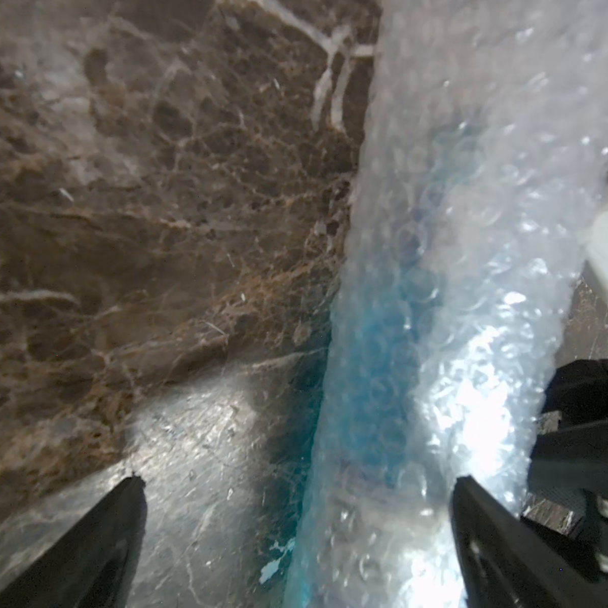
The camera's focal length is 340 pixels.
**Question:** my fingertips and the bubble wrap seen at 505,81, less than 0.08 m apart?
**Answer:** no

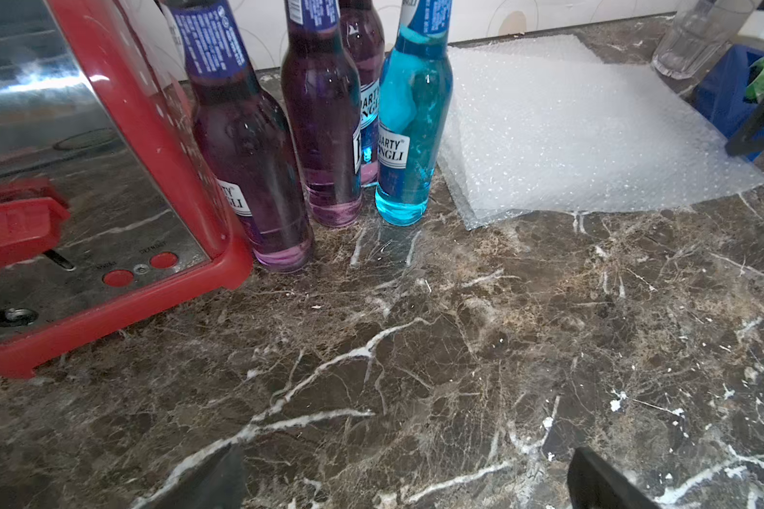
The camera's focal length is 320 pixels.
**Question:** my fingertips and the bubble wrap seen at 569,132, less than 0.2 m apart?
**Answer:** no

